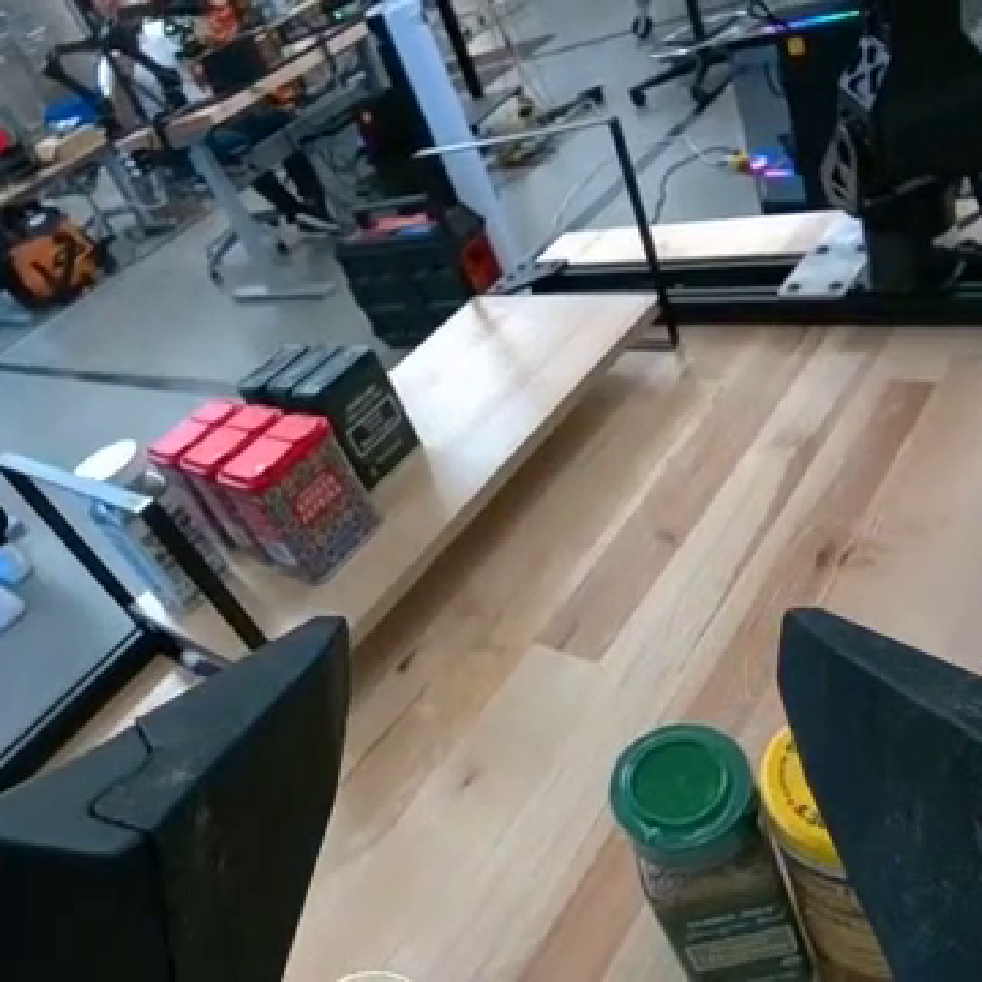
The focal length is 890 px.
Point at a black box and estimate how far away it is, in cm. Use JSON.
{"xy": [347, 394], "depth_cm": 56.9}
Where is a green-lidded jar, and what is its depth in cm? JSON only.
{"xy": [680, 773], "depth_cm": 27.4}
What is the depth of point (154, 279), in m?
4.706
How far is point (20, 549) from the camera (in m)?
2.847
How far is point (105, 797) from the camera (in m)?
0.062
